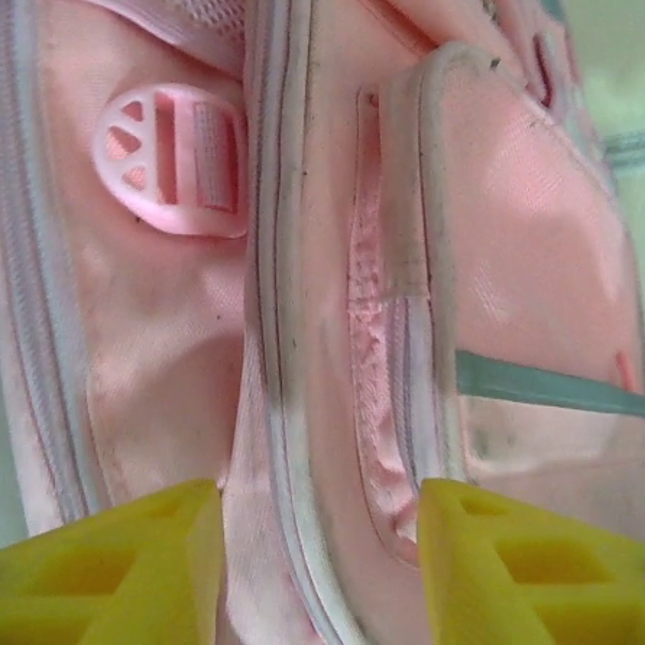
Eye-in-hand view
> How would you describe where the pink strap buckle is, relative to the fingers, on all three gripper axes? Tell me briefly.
About 34mm to the left, 49mm up and 61mm forward.
